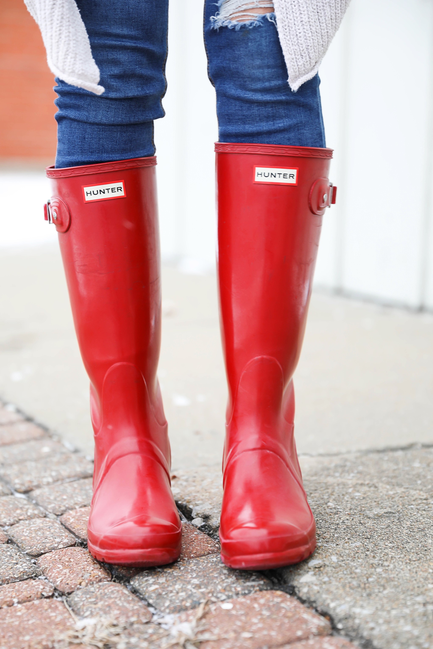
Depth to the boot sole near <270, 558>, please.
43.1 in
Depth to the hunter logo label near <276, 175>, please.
45.4 in
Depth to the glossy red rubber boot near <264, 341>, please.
46.4 in
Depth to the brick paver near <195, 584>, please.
43.3 in
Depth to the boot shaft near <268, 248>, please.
46.0 in
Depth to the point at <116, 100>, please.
45.5 in
